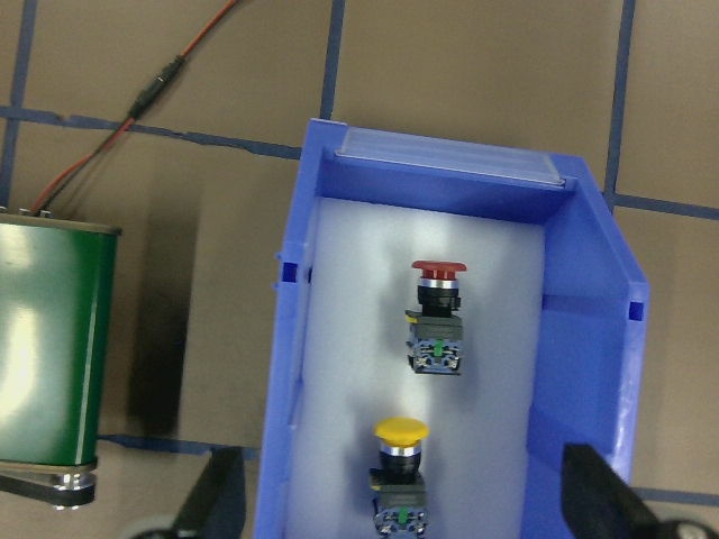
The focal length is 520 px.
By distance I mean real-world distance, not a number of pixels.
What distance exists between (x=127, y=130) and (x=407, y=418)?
1.008ft

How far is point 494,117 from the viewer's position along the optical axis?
0.425 meters

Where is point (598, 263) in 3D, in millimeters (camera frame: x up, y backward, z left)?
(4, -321, -145)

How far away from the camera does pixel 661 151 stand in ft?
1.419

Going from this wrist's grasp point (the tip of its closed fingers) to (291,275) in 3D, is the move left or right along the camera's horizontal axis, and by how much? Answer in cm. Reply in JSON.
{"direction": "left", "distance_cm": 4.9}

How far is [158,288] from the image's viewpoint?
0.406m

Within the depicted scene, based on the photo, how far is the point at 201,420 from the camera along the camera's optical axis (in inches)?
16.04

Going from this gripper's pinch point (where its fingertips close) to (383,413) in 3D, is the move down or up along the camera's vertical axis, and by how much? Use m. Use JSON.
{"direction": "down", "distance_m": 0.048}

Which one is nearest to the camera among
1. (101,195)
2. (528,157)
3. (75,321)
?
(75,321)

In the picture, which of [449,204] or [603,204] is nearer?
[603,204]

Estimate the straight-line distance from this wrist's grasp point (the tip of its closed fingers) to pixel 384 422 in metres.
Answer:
0.221

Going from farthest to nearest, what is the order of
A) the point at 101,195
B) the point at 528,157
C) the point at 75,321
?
the point at 101,195
the point at 528,157
the point at 75,321

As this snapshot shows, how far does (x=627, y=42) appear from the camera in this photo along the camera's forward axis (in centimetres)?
43.3

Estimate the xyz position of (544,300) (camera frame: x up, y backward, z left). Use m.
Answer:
(-0.023, -0.391, -0.136)

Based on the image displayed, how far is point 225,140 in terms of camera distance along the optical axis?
0.411 meters

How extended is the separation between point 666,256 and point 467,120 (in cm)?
19.9

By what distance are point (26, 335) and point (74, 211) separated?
11.2cm

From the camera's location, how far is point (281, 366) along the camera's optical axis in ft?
0.901

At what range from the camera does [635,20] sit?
43.3 centimetres

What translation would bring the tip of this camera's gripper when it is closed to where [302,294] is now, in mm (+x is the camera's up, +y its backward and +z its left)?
(43, -151, 47)

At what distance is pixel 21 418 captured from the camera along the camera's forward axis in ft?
1.082

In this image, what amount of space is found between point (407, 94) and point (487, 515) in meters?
0.330

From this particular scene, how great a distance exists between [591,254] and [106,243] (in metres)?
0.310

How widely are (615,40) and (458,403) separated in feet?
1.062

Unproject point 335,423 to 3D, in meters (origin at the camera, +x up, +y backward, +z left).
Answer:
(-0.113, -0.382, 0.019)

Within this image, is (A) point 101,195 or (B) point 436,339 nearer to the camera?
(B) point 436,339
